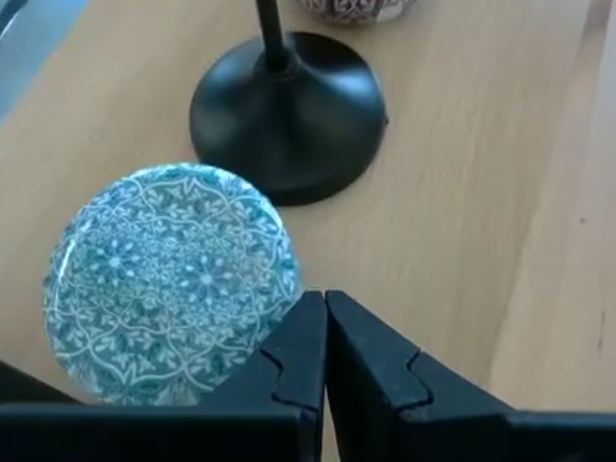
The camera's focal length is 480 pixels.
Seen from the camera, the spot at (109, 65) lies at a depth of 19 cm.
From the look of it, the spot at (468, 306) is 29 cm from the camera.
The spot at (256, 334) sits 10 cm from the camera.
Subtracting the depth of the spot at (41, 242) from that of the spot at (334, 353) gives -7 cm.
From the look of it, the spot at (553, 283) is 29 cm from the camera.
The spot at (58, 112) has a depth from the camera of 18 cm.
